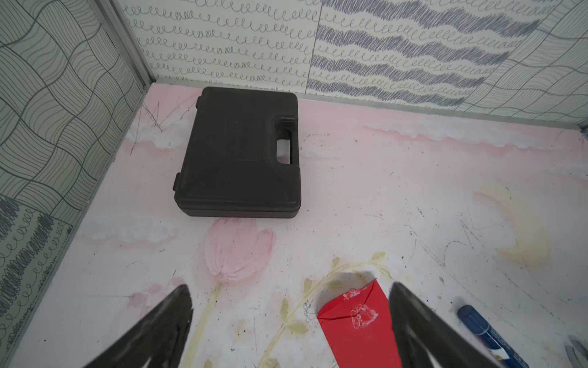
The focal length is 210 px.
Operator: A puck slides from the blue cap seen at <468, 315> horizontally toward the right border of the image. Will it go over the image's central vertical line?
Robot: no
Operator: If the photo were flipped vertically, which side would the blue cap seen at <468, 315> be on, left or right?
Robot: right
